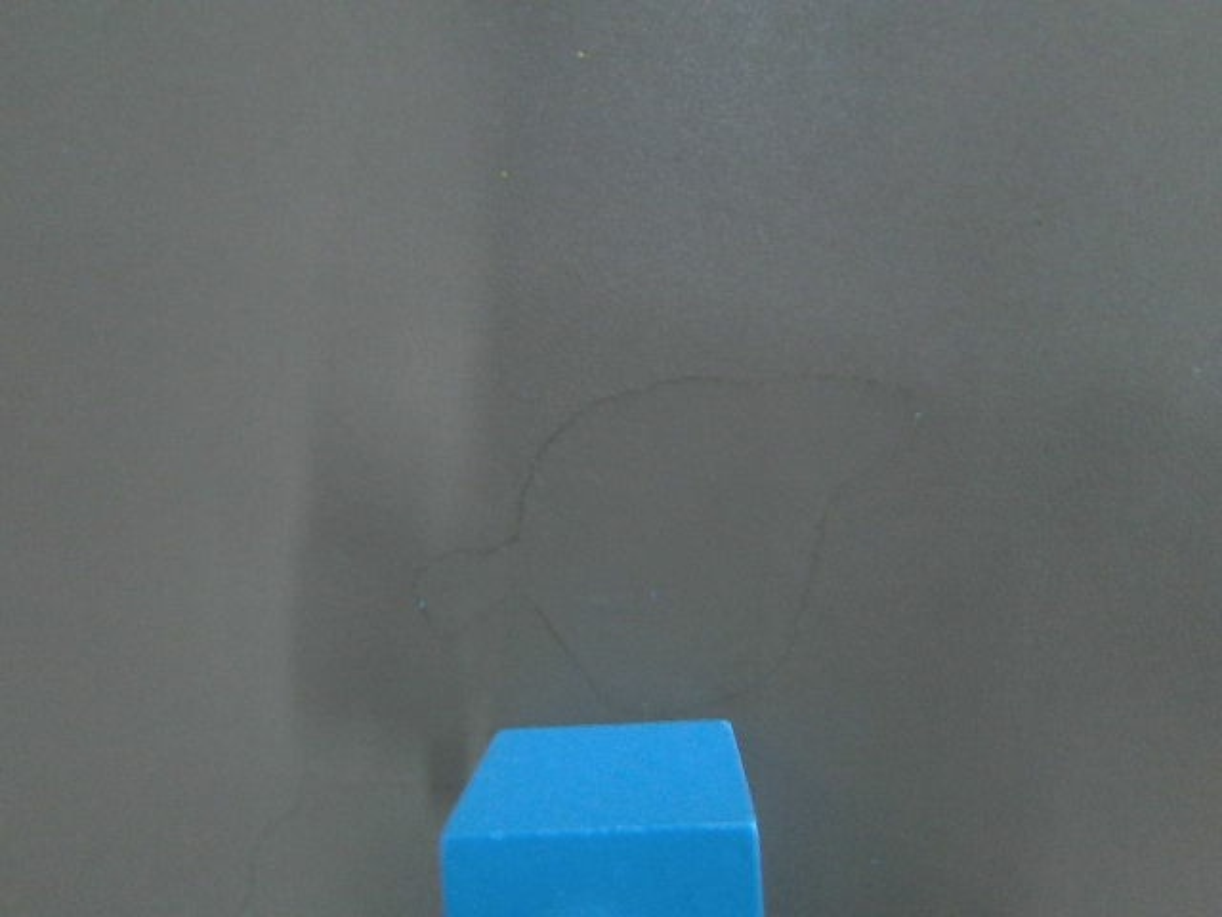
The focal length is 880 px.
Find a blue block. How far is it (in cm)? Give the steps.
Location: (579, 820)
Edges: (451, 818), (755, 818)
Size in the image = 755 - 451 = 304 px
Actual size ≈ 4.8 cm
Distance from the camera = focal length * actual size / size in the image = 880 * 4.8 / 304 = 13.9 cm
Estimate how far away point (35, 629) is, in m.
0.189
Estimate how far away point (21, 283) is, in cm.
18.7
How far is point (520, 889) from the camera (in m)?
0.132
